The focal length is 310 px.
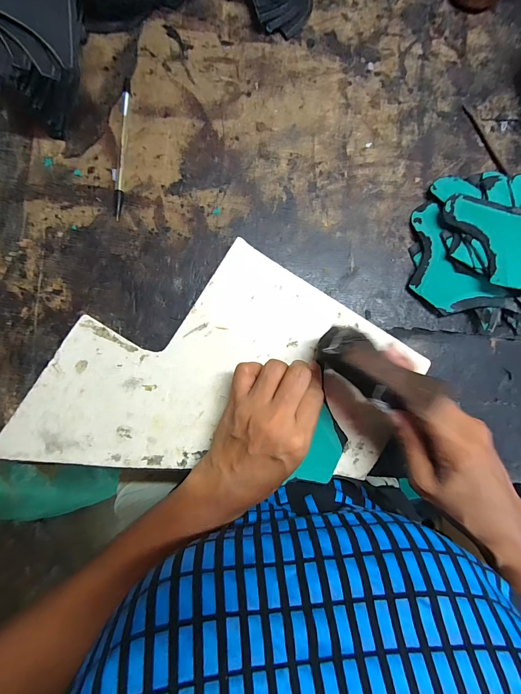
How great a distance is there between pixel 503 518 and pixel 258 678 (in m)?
0.190

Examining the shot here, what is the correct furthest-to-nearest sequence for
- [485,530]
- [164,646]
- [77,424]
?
[77,424] → [485,530] → [164,646]

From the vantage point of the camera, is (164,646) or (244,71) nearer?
(164,646)

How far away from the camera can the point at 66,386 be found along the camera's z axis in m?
0.272

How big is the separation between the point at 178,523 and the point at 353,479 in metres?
0.159

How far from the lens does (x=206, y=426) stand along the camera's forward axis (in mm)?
280

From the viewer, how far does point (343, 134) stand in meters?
0.329

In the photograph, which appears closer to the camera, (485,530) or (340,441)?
(485,530)

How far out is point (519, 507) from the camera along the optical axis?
0.745 feet

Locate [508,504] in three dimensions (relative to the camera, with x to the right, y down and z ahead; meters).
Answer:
(0.177, 0.112, 0.221)

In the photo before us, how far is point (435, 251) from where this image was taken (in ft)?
1.023

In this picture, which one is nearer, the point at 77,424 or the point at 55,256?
the point at 77,424

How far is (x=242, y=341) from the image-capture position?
28.7cm

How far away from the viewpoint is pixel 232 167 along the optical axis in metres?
0.318

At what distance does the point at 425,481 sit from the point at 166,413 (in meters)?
0.213

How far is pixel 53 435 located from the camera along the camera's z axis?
268 millimetres

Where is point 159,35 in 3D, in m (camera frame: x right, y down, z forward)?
(-0.104, -0.320, 0.319)

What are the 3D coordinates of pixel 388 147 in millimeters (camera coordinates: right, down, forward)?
(136, -213, 331)

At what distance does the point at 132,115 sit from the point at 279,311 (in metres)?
0.249

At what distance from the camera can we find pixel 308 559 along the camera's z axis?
0.591 feet

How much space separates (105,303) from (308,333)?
198mm

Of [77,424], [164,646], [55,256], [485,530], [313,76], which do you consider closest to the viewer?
[164,646]

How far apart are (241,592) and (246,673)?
0.098ft
